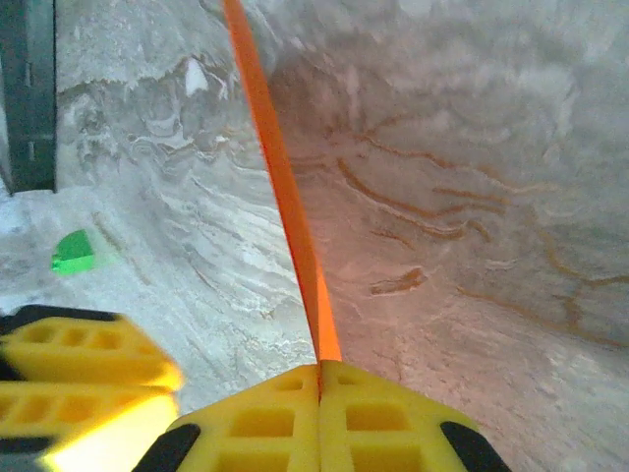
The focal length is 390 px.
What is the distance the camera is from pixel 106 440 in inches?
4.72

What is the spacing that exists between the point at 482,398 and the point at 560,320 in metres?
0.04

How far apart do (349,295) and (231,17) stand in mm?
132

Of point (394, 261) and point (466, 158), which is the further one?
point (394, 261)

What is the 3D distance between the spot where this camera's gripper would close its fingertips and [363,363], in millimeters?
65

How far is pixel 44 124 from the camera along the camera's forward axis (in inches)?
14.87

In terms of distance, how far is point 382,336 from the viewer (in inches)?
5.69

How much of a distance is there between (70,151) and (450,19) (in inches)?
15.08

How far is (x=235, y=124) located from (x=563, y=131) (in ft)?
0.45

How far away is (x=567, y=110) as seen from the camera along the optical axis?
0.09 m

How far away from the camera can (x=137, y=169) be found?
269 mm

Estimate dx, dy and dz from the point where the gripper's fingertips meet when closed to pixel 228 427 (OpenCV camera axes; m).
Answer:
(-0.016, -0.003, -0.028)

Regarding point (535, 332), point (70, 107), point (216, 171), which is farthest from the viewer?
point (70, 107)

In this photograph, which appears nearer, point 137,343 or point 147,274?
point 137,343

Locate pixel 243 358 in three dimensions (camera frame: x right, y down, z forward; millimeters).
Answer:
(-41, 69, 217)

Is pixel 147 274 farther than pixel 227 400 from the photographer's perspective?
Yes

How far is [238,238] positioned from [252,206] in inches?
0.88

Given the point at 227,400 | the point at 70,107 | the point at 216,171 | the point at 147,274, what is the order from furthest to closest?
1. the point at 70,107
2. the point at 147,274
3. the point at 216,171
4. the point at 227,400

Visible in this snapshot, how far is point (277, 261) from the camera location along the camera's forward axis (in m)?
0.18

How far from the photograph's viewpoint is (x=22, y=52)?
329 mm

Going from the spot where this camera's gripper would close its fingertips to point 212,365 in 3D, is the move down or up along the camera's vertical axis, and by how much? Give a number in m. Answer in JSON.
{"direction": "down", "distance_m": 0.047}

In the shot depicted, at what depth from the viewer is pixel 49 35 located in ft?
1.09

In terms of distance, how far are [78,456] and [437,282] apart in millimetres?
122

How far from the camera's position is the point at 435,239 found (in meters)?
0.12

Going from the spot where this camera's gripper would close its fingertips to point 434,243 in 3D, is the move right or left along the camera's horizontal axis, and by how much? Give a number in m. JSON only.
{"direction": "right", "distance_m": 0.037}

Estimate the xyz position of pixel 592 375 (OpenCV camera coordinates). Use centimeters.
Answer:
(7.2, 3.6, 9.8)

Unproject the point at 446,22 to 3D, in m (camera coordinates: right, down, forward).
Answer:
(0.037, -0.060, 0.107)
